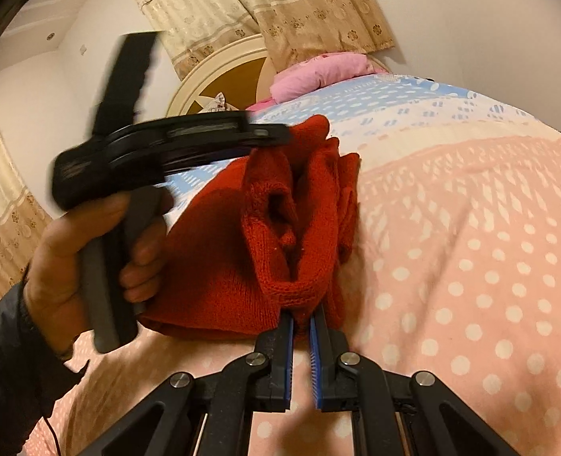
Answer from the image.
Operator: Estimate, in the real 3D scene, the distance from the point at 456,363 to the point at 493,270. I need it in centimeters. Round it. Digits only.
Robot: 6
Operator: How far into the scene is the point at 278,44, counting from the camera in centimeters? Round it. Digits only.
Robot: 129
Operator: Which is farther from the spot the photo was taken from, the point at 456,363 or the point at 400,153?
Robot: point at 400,153
